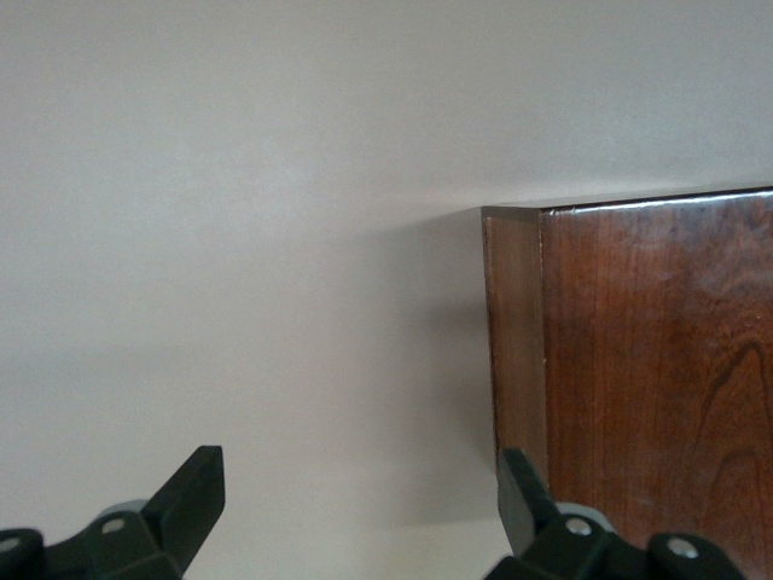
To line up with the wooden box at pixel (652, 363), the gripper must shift right.
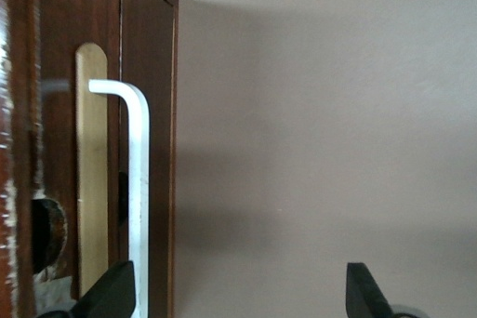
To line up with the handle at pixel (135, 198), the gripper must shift left.
